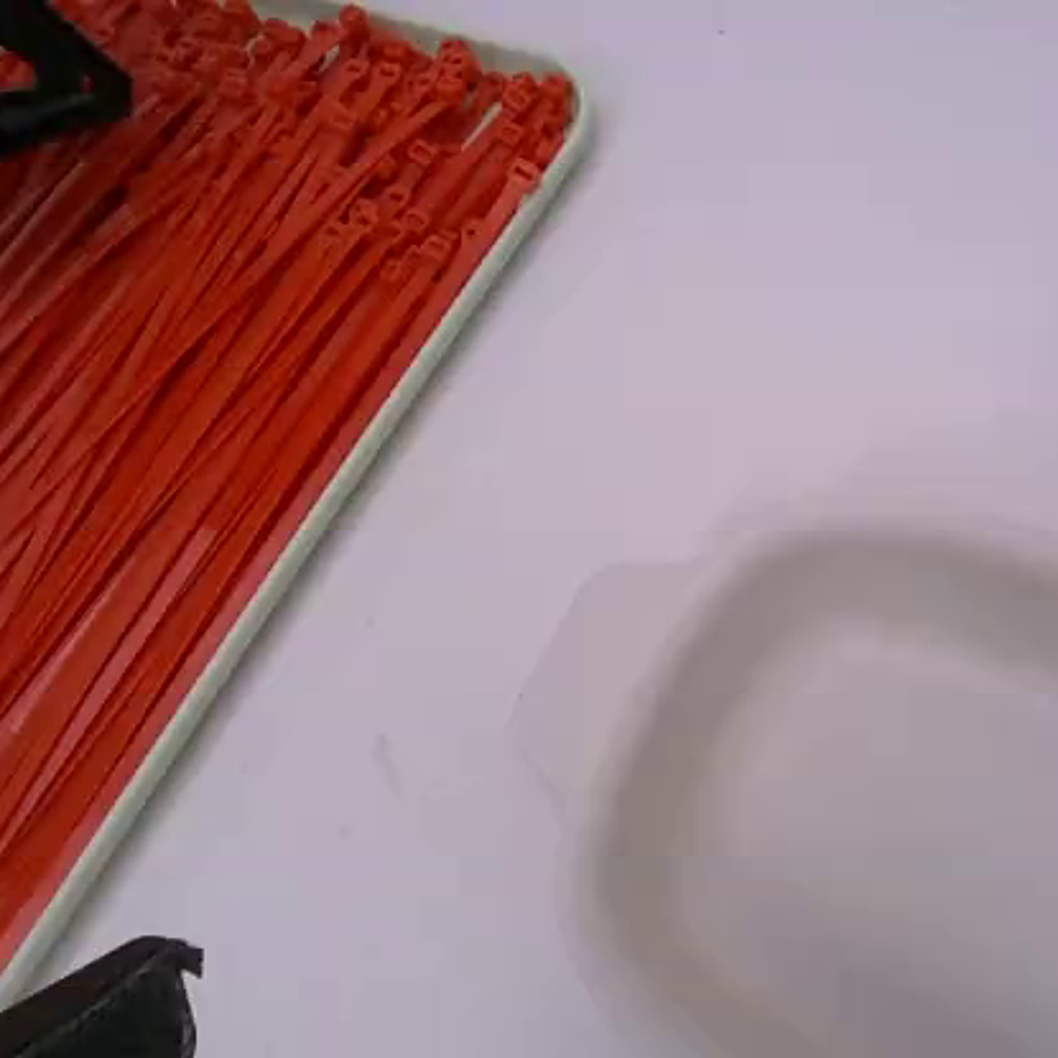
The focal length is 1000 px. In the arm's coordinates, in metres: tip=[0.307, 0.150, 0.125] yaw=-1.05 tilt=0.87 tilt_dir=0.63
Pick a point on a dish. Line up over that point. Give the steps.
Dish: at (995, 768)
Going straight down, the gripper lands at: (764, 1029)
Gap right in the picture ≈ 0.061 m
Gap up in the picture ≈ 0.061 m
Picture right, in the arm's axes = (cos(yaw), sin(yaw)) = (cos(-1.05), sin(-1.05)) = (0.498, -0.867)
Picture up, in the arm's axes = (-sin(yaw), cos(yaw)) = (0.867, 0.498)
Move = gap right × picture right + gap up × picture up = 0.061 × (0.498, -0.867) + 0.061 × (0.867, 0.498) = (0.083, -0.023) m
New position = tip + move = (0.307, 0.150) + (0.083, -0.023) = (0.390, 0.127) m
Distance to move = √(0.083² + (-0.023)²) = 0.086 m
Lined up already (within 0.02 m)? 0.086 ≥ 0.02, so no
